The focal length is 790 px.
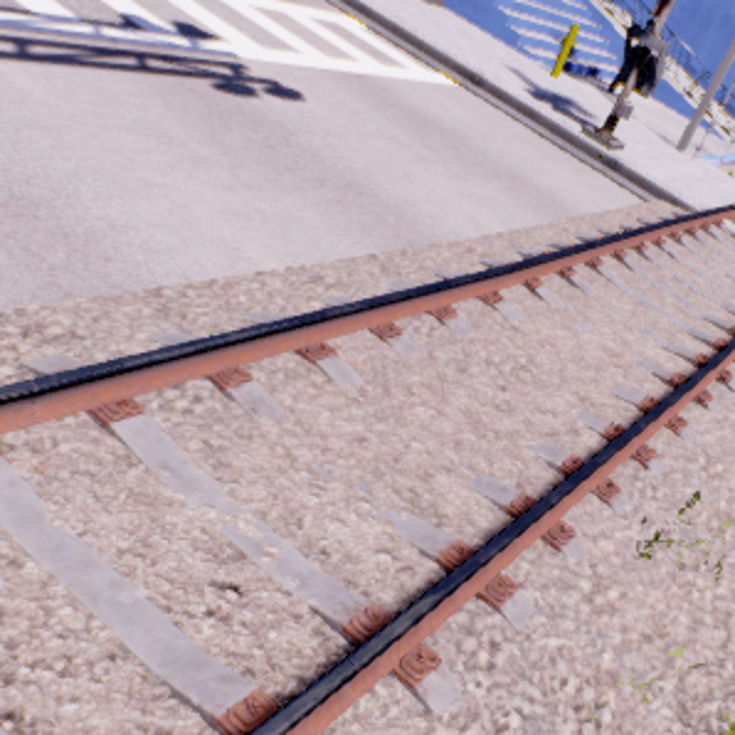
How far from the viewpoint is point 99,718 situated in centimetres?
303

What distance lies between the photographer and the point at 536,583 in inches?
172

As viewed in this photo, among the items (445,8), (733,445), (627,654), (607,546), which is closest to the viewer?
(627,654)

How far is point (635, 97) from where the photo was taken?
76.5 feet

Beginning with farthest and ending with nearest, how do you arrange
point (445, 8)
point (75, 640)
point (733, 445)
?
1. point (445, 8)
2. point (733, 445)
3. point (75, 640)

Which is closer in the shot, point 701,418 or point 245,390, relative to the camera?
point 245,390

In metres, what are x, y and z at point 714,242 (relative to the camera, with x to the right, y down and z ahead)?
(5.72, -2.04, 12.53)

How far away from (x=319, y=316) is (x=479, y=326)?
1862 millimetres

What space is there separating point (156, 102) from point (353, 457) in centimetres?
580

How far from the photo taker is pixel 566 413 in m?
6.21

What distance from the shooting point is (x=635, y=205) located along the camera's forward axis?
13.1 meters

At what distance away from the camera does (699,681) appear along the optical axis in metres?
4.22

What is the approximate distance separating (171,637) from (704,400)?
219 inches

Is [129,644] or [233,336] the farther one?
[233,336]

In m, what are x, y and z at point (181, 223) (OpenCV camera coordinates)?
(-1.44, -1.12, 7.11)

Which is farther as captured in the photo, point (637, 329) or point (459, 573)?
point (637, 329)

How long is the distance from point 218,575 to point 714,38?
28364 mm

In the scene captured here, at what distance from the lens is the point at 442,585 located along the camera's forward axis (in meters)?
3.79

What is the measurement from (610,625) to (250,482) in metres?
2.19

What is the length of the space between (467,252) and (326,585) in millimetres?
5401

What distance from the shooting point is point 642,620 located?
444cm

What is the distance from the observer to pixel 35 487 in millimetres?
3939

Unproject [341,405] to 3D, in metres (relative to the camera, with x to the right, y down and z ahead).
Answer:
(-0.13, 0.28, 5.29)
